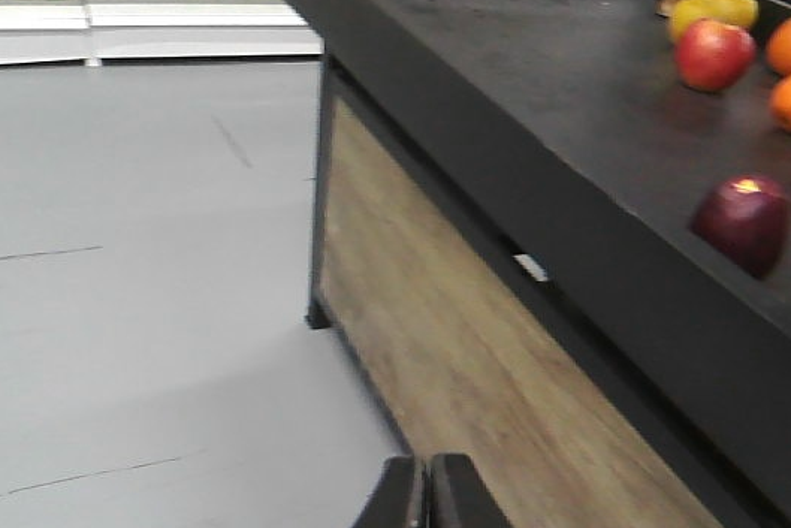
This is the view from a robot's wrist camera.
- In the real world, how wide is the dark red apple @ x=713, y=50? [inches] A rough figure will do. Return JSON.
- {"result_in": 4}
